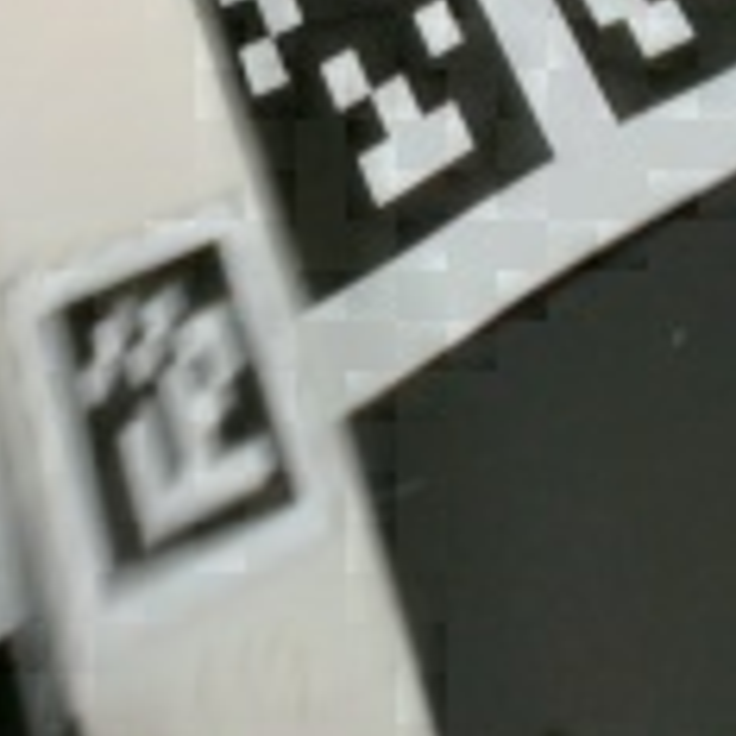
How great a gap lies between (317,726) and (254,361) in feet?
0.073

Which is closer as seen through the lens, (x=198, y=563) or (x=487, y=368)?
(x=198, y=563)

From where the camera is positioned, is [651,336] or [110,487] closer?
[110,487]

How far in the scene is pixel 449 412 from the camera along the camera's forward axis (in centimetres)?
14.3

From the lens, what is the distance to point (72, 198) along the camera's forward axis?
0.102m

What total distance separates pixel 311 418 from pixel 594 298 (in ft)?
0.230

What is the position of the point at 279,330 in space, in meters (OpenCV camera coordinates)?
(-0.009, -0.002, 0.103)

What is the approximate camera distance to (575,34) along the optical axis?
17.7cm

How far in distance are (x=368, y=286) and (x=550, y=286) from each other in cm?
2.9

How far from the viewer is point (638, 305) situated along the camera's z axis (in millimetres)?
159

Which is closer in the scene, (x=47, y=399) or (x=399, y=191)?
(x=47, y=399)

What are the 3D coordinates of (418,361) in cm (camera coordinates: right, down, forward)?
(0.7, -0.1, 14.4)

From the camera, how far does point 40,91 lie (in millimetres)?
106

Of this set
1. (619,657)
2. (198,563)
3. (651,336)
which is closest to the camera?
(198,563)

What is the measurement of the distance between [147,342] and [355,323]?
5.0cm

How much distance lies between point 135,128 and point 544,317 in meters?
0.070

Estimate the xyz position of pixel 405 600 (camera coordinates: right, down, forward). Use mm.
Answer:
(5, 17, 130)

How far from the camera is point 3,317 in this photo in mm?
95

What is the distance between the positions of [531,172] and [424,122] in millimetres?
18

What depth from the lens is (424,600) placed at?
0.430 feet

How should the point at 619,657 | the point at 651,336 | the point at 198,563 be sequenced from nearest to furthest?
the point at 198,563 < the point at 619,657 < the point at 651,336

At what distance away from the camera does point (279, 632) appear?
3.61 inches

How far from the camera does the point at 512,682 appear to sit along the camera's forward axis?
13.0 centimetres
